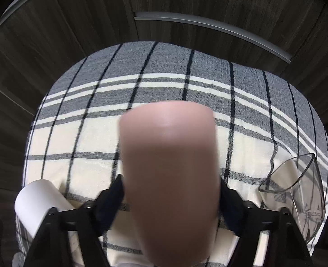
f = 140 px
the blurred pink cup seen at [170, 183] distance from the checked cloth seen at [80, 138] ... 13 cm
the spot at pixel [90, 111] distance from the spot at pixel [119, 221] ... 13 cm
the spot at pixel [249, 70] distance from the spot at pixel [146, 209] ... 22 cm
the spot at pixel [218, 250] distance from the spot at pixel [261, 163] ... 11 cm
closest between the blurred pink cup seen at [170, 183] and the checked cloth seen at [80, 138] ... the blurred pink cup
